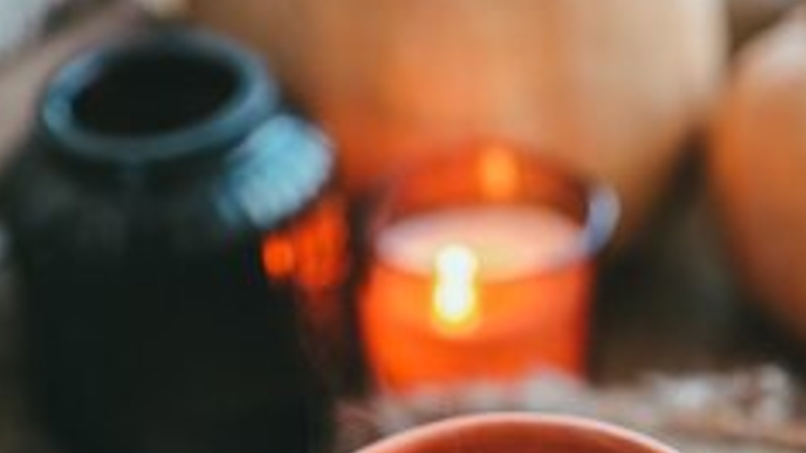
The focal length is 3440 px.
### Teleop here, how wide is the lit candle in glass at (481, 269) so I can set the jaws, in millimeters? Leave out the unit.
66

